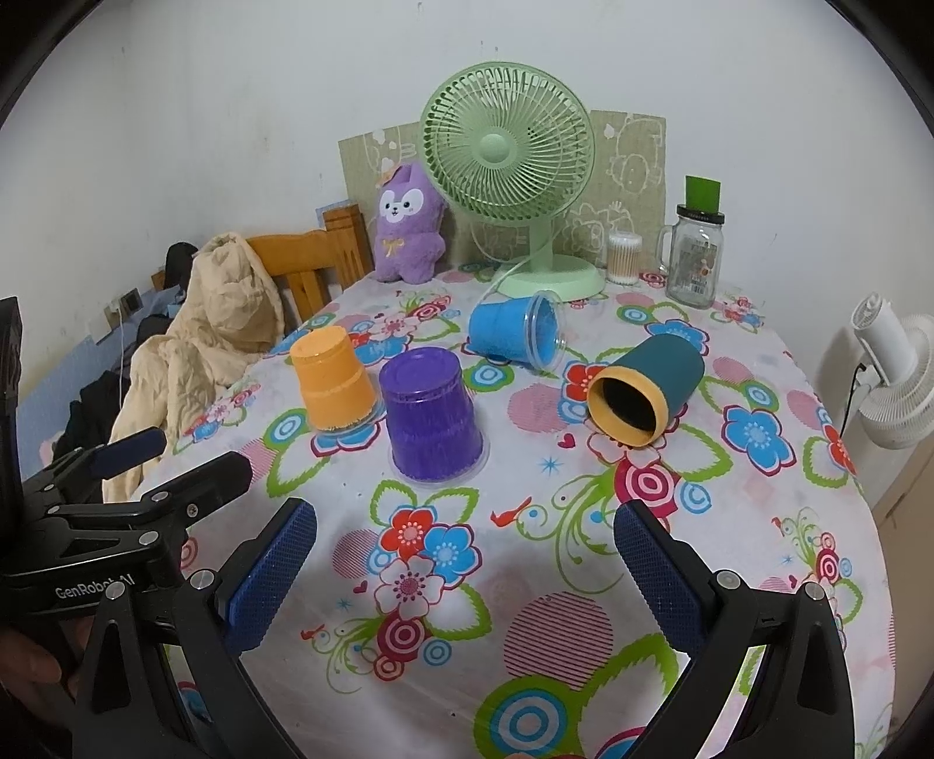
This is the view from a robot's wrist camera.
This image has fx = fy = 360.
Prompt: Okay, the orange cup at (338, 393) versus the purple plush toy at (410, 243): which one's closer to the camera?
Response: orange cup

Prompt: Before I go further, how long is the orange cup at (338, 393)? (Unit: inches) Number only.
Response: 4

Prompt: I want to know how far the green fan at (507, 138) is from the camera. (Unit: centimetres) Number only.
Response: 32

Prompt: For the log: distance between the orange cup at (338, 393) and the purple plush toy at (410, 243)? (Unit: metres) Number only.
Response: 0.37

